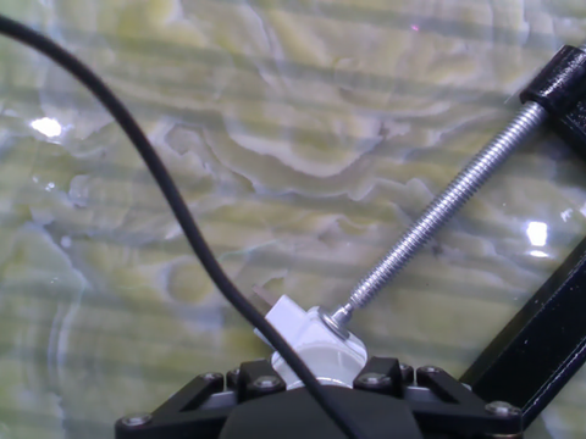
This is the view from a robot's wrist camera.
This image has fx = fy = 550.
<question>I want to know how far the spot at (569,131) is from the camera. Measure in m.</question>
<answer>0.312</answer>
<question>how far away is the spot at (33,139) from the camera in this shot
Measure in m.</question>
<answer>0.351</answer>
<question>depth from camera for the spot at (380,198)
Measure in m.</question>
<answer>0.336</answer>
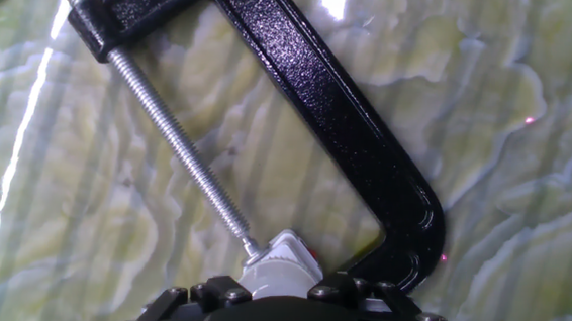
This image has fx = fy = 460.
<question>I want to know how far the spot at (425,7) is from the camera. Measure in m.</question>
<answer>0.328</answer>
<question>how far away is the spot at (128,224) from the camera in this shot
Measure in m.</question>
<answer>0.338</answer>
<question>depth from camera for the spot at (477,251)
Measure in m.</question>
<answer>0.329</answer>
